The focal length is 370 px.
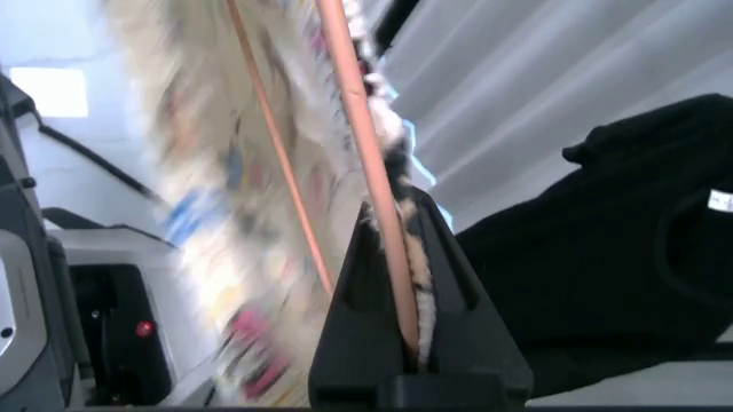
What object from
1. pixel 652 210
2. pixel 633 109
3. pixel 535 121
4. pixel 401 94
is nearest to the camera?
pixel 652 210

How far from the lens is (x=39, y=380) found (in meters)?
0.295

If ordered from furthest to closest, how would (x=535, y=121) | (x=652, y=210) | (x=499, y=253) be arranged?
1. (x=535, y=121)
2. (x=499, y=253)
3. (x=652, y=210)

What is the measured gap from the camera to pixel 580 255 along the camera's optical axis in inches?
18.46

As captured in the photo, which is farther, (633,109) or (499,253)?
(633,109)

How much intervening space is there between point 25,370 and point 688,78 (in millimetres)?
1170

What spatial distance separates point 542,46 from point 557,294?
87.1 cm

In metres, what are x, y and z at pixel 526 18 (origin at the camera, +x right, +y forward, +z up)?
(0.477, 1.085, 0.550)

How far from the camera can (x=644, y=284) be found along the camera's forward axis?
0.365 m

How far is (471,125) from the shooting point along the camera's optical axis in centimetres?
132.9

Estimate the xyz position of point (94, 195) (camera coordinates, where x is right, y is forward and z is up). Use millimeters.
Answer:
(-724, 985, 27)

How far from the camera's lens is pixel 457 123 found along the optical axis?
1373 mm

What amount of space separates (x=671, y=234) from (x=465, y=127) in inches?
40.31

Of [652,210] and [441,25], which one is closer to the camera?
[652,210]

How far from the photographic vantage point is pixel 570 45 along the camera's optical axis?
3.257 ft

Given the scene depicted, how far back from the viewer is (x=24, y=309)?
0.991ft

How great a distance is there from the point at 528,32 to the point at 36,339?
4.117 ft

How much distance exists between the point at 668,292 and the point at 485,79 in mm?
1041

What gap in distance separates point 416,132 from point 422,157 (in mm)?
105

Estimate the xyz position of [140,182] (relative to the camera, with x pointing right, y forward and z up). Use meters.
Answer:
(-0.634, 1.043, 0.065)

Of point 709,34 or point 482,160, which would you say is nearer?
point 709,34

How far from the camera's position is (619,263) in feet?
1.335

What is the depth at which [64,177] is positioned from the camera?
97.1 cm
